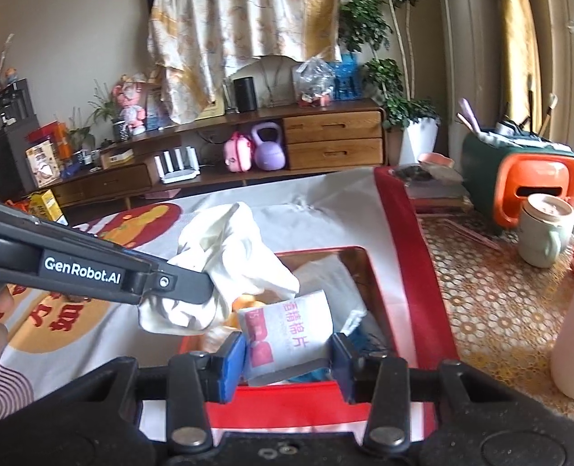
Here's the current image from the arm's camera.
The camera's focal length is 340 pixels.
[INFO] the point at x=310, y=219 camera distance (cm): 55.2
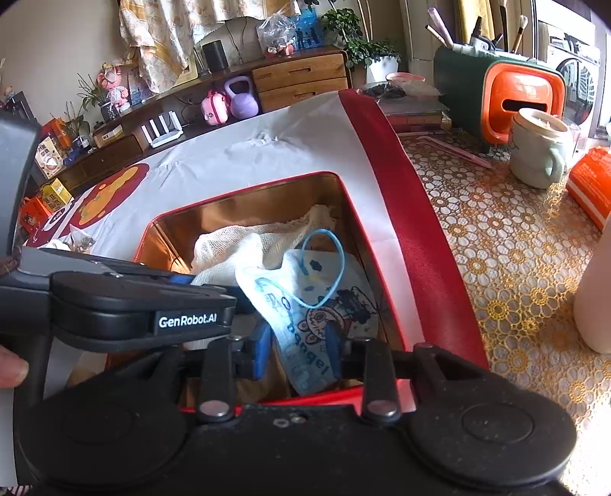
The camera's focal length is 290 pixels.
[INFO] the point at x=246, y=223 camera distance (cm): 25.2
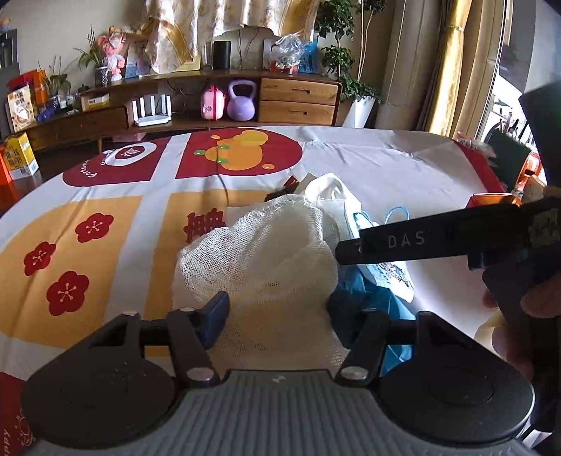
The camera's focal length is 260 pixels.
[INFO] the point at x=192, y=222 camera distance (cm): 27.3
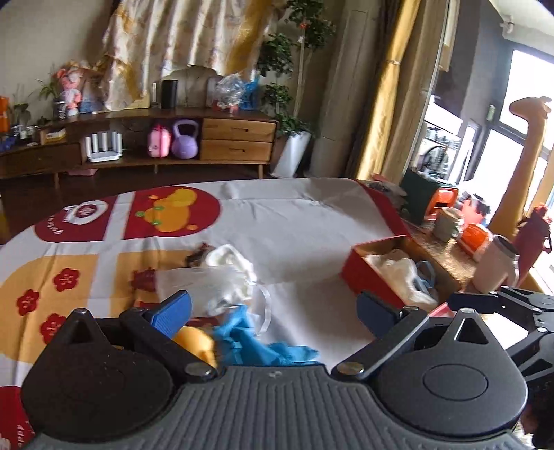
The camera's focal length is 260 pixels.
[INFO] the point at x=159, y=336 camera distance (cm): 7.1
